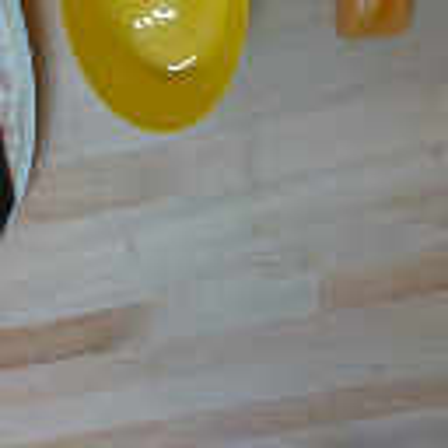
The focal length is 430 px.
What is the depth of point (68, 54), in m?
0.319
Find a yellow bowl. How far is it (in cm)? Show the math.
Position in the image: (155, 57)
Edge pixels: (78, 66), (236, 66)
Span in the image = 236 − 78 = 158 px
True span ≈ 10.8 cm
Distance = focal length × true span / span in the image = 430 × 10.8 / 158 = 29.4 cm
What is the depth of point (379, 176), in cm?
35.5
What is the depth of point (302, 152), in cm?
34.7
